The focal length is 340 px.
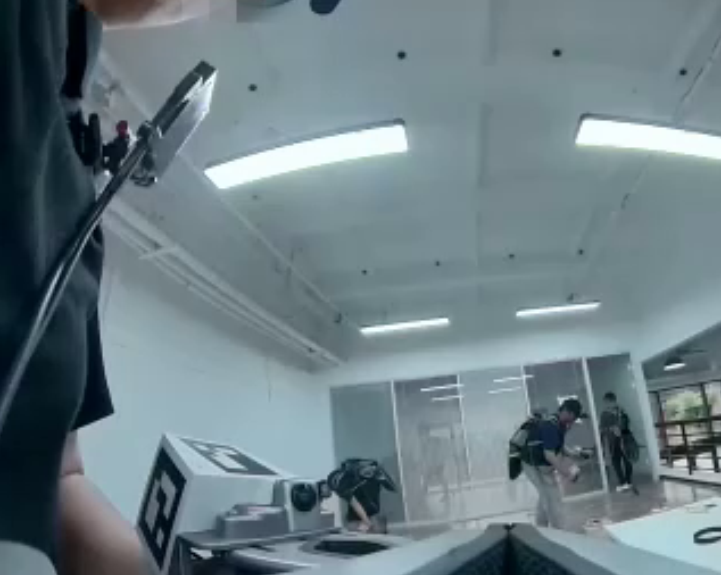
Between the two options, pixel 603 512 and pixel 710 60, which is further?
pixel 603 512

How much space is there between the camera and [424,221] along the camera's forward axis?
400.4 centimetres

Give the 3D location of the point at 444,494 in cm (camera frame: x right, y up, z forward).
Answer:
(106.3, -311.6, 453.6)

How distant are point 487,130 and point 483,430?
4.166 m

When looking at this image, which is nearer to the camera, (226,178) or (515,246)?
(226,178)

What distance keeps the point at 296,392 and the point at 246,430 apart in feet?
4.050

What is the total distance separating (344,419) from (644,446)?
5.051 meters

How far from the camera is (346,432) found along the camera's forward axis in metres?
5.405

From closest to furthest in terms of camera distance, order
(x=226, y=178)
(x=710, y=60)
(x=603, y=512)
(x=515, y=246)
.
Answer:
(x=710, y=60)
(x=226, y=178)
(x=603, y=512)
(x=515, y=246)

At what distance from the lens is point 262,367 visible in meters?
4.684

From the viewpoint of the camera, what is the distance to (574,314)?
495.1 cm

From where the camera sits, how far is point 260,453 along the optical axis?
4.049 metres

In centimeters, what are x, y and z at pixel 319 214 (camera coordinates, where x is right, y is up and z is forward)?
(-45.9, 78.9, 402.3)

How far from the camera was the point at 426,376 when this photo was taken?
17.529ft

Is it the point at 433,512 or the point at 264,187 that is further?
the point at 433,512

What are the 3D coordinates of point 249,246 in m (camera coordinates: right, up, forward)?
(-1.283, 0.475, 4.268)

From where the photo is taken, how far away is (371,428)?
5307 millimetres

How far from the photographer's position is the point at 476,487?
4.414 m

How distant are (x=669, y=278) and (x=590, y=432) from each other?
2807 millimetres

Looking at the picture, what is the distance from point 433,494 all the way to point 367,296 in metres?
3.221

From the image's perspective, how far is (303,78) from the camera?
8.182ft

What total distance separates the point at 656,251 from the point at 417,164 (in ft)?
12.543

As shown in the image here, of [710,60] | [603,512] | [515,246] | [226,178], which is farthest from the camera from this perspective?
[515,246]
